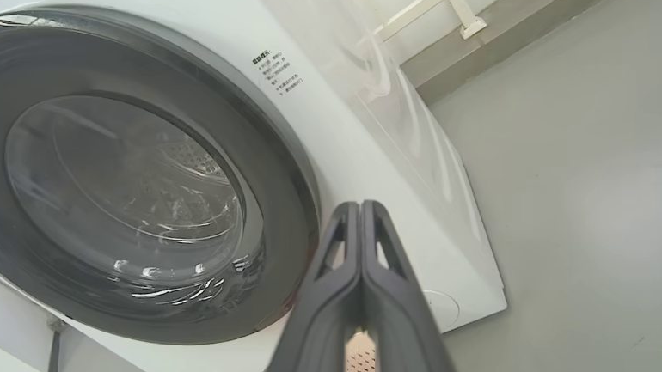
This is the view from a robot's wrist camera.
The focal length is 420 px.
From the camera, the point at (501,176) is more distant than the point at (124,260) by 215 mm.
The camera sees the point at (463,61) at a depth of 1205 mm.
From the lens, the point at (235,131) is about 429 mm away.
